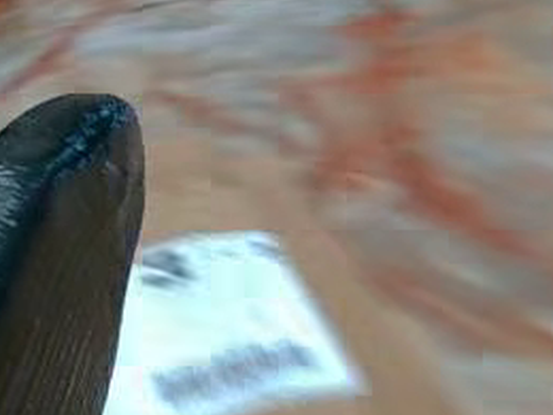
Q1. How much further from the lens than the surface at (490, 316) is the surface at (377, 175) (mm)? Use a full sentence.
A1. The depth offset of the surface at (377, 175) relative to the surface at (490, 316) is 96 millimeters.

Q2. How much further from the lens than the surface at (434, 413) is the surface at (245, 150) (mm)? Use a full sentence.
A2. The depth offset of the surface at (245, 150) relative to the surface at (434, 413) is 168 millimeters.

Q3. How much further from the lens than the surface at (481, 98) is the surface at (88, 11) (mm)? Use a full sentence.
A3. The depth offset of the surface at (88, 11) relative to the surface at (481, 98) is 228 millimeters.

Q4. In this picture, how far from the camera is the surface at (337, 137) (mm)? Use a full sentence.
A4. From the lens, the surface at (337, 137) is about 437 millimeters away.

